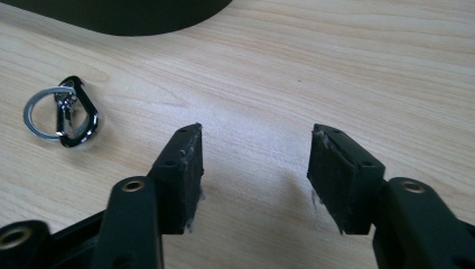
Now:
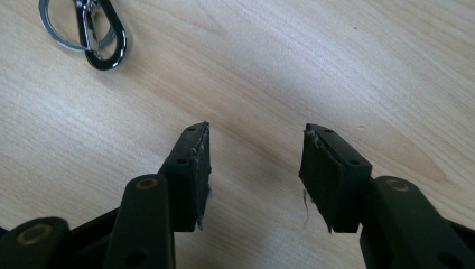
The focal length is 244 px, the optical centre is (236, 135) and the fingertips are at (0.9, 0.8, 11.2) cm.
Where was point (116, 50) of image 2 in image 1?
[87, 127]
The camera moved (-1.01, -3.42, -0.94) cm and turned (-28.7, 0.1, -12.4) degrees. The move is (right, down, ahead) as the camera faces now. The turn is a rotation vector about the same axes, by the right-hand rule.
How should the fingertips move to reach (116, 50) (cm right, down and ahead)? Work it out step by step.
In image 1: (87, 127)
Lens distortion: small
With the camera's turn undone = (87, 127) rotated by (28.7, -0.1, 12.4) degrees = (77, -51)
Shift in y = -51 − 50 = -101 px
Pixels from centre = -51 − 135 = -186 px
Depth = (focal length × move down − pixels from centre × move ahead) ÷ shift = (244 × (-3.42) − (-186) × (-0.94)) ÷ (-101) = (-834.48 − 174.84) ÷ (-101) = -1009.32 ÷ (-101) = 10.0 cm
Right of the camera = (x − centre x) × depth ÷ focal length = (116 − 236) × 10.0 ÷ 244 = -4.9 cm
Down from the camera = (y − centre y) × depth ÷ focal length = (50 − 135) × 10.0 ÷ 244 = -3.5 cm
From the fingertips = (right, down, depth) − fingertips = (-4.9, -3.5, 10.0) − (0.9, 0.8, 11.2) = (-5.8, -4.3, -1.2) cm
Would closing now pinch that exact spot? no
